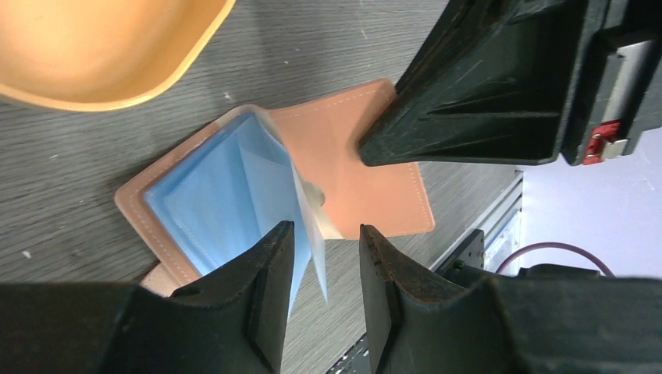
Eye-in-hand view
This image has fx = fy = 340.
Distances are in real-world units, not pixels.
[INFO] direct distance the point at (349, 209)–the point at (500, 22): 11.2 cm
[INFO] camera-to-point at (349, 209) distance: 18.5 cm
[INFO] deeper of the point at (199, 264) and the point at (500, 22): the point at (199, 264)
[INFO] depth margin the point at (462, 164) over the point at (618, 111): 28.9 cm
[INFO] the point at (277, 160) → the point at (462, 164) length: 29.3 cm
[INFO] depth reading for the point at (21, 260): 12.1 cm
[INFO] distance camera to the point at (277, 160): 17.0 cm
